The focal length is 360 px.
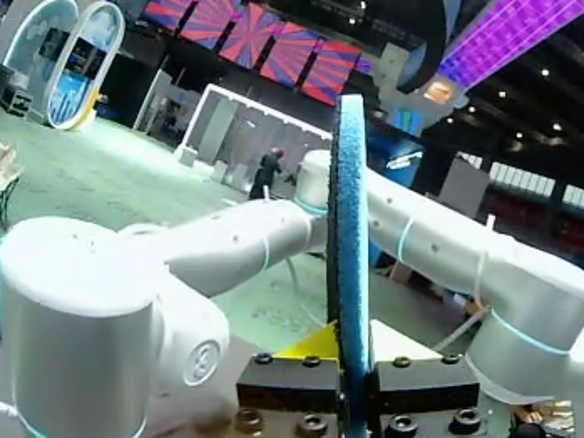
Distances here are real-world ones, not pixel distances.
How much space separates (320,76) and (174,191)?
3.753 metres

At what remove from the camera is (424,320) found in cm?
434.1

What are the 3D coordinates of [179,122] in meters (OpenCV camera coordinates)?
(-2.610, -2.084, 7.558)

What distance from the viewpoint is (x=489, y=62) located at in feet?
16.512

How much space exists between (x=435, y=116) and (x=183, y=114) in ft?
17.927

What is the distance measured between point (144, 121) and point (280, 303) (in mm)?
6023

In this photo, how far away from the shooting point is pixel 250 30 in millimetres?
6765

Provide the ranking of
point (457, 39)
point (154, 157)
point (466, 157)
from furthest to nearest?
point (154, 157), point (466, 157), point (457, 39)

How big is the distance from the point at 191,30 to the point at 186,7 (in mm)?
564

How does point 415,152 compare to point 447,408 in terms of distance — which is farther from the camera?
point 415,152

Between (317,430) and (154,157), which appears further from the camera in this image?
(154,157)

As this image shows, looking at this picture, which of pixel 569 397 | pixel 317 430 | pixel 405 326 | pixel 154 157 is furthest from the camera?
pixel 154 157

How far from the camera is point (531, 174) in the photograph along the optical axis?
581.7 cm

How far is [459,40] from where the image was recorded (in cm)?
495.2

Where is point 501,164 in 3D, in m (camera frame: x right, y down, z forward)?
(4.083, -1.056, 6.052)

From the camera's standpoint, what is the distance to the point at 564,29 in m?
3.712

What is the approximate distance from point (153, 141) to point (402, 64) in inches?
226.29

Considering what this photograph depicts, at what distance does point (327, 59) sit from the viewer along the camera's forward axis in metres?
6.851

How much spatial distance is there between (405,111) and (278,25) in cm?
327.9

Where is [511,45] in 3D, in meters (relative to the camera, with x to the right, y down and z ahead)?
(3.333, -2.755, 4.301)

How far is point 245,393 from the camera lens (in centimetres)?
8.5

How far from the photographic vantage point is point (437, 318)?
4571 millimetres

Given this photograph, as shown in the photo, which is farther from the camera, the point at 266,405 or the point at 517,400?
the point at 517,400
